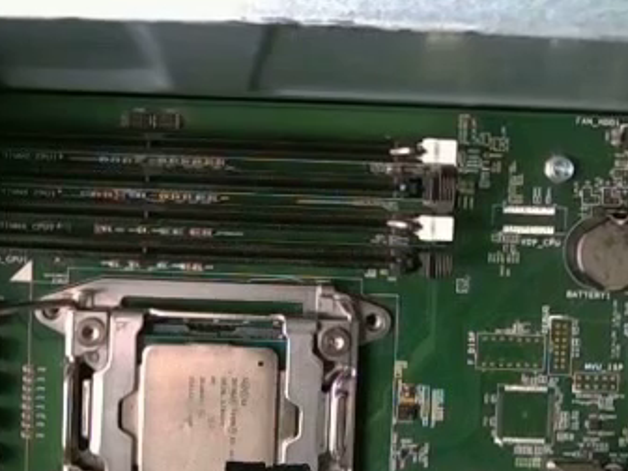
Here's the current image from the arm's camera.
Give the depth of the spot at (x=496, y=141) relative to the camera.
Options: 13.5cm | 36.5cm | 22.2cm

22.2cm

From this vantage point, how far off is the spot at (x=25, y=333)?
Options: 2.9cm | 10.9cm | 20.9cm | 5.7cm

20.9cm

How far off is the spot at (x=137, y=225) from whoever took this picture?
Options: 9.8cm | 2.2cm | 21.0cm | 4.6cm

21.0cm

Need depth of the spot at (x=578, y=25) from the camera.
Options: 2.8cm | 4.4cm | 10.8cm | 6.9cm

6.9cm

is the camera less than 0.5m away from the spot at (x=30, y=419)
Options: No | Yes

Yes

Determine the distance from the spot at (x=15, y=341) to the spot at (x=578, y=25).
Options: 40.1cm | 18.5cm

18.5cm

